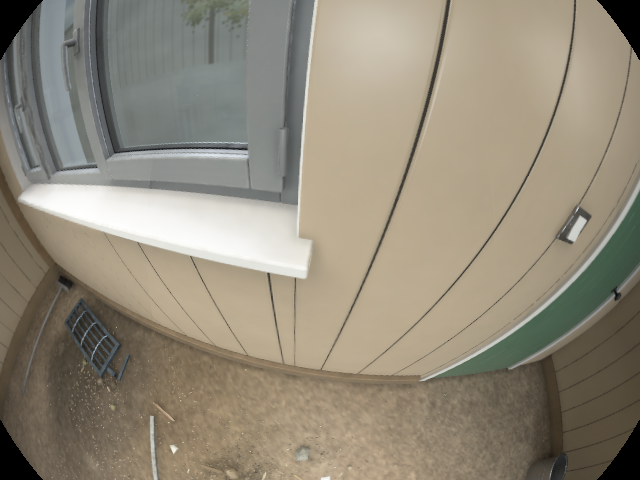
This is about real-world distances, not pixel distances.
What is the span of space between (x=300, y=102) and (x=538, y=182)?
390 millimetres

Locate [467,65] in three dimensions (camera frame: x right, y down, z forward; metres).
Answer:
(0.159, -0.188, 0.147)

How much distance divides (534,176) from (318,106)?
1.072 feet

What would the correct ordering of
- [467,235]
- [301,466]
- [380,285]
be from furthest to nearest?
1. [301,466]
2. [380,285]
3. [467,235]

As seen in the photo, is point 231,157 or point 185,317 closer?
point 231,157

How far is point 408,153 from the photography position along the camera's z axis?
23.8 centimetres

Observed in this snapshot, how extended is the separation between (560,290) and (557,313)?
309 mm

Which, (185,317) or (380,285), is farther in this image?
(185,317)

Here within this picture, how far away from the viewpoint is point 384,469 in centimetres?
66.8

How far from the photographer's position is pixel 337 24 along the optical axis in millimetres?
146

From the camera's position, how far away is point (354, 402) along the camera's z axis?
38.11 inches

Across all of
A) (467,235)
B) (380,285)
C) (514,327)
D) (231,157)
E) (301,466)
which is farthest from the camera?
(301,466)

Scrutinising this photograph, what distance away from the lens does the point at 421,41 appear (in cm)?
14.3

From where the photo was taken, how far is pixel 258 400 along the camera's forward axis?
93.0cm

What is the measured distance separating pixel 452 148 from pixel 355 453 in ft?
4.33

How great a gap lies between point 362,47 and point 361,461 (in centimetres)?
145.4

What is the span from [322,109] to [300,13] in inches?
6.56

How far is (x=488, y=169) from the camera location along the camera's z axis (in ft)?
0.74

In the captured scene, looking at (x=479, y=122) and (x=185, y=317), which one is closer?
(x=479, y=122)

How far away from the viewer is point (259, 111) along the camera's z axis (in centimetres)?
27.8

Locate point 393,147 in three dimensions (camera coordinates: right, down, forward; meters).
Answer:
(0.087, -0.109, 0.236)

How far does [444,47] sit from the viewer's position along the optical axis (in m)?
0.14

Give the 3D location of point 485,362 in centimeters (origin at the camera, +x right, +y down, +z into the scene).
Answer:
(92.5, 68.4, 85.5)
